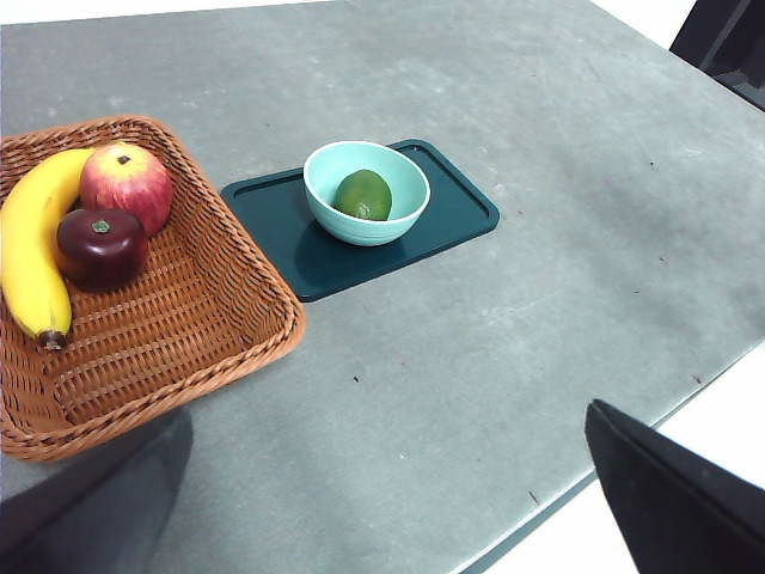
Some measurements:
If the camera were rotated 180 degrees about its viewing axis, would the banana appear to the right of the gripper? yes
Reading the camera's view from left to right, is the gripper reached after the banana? yes
